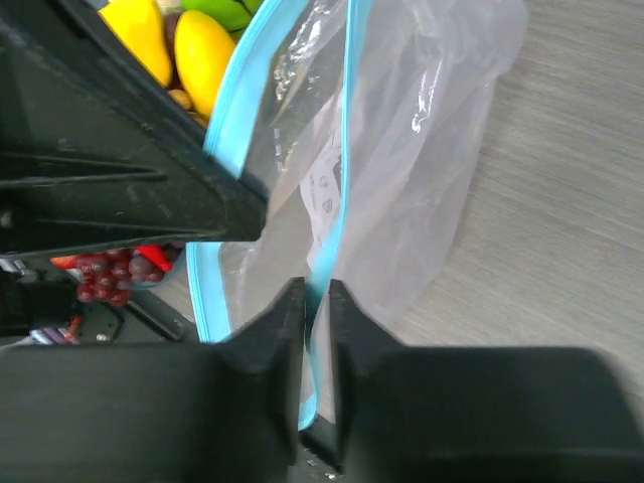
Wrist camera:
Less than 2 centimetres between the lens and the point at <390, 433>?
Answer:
No
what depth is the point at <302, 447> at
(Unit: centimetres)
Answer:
42.5
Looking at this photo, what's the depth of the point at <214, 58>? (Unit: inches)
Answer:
12.5
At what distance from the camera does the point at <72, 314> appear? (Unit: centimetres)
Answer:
52.3
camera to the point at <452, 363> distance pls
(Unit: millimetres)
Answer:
34
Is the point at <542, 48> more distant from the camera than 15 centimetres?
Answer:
Yes
